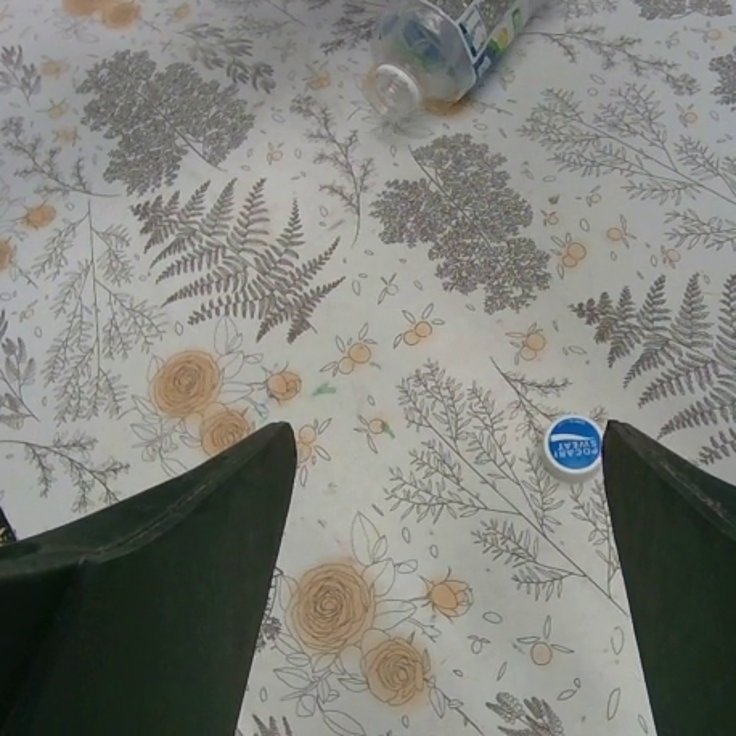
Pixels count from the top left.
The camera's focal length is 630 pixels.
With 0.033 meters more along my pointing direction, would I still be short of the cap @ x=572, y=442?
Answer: Yes
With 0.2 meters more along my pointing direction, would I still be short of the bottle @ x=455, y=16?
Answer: Yes
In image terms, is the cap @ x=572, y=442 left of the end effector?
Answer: No
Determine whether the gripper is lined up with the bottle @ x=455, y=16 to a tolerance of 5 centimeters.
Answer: Yes
